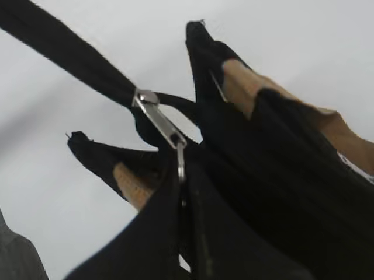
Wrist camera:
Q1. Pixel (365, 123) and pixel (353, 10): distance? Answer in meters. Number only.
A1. 0.138

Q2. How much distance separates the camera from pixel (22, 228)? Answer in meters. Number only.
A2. 0.358

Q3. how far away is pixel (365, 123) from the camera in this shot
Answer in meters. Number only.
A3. 0.274

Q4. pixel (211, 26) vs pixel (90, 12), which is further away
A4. pixel (90, 12)

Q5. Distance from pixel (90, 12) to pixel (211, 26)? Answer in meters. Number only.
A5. 0.215

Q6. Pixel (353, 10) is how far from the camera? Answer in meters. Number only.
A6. 0.324

